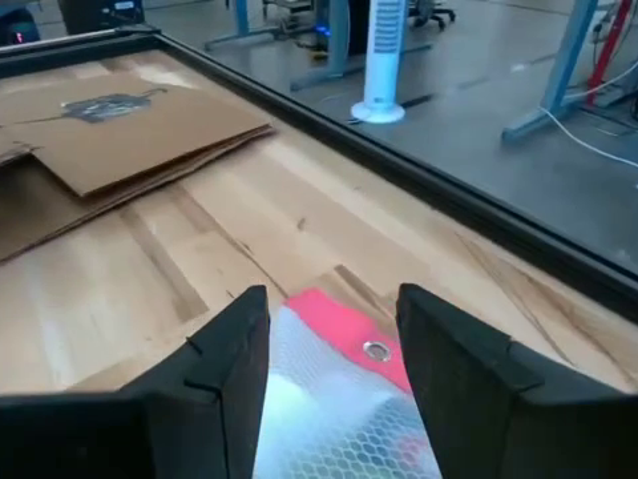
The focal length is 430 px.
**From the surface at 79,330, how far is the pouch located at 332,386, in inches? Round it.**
6 in

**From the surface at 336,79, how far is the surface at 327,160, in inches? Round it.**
102 in

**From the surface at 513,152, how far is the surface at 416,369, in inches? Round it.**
89 in

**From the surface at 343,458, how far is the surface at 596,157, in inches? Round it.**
93 in

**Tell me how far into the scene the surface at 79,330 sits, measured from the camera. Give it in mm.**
Roughly 239 mm from the viewpoint.

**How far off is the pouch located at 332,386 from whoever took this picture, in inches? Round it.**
7 in or so.

